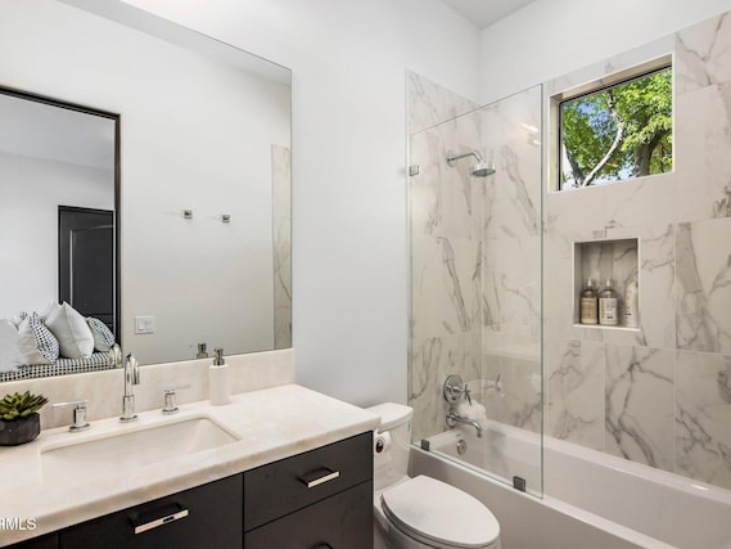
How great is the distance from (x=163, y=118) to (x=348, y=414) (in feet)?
3.79

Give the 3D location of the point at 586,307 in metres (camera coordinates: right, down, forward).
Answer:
(1.18, 0.18, 2.22)

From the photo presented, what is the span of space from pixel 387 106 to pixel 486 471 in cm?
182

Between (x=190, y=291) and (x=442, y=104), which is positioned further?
(x=442, y=104)

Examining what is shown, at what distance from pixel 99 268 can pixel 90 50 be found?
667 mm

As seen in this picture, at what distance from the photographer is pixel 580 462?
6.83 feet

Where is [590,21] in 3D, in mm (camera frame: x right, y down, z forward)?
(1178, -1329, 2180)

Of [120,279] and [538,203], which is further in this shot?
[538,203]

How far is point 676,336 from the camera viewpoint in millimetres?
1906

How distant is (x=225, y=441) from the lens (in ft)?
3.76

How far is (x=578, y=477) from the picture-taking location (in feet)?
6.76

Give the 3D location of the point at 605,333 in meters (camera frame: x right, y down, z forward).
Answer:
(1.22, 0.30, 2.11)

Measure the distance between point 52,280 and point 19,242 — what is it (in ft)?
0.42

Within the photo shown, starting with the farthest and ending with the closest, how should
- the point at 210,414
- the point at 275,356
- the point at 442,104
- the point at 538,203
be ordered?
the point at 442,104 > the point at 538,203 > the point at 275,356 > the point at 210,414

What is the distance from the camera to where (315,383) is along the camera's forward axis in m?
1.75

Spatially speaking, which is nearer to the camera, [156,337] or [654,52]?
[156,337]

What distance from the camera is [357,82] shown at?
1.93 meters

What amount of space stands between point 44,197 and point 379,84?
1513 millimetres

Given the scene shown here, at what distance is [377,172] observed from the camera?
201cm

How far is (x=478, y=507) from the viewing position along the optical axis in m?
1.56

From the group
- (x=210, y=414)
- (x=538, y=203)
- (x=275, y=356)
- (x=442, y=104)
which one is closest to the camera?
(x=210, y=414)

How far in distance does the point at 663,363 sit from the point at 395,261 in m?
1.33

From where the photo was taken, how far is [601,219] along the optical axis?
2126 millimetres
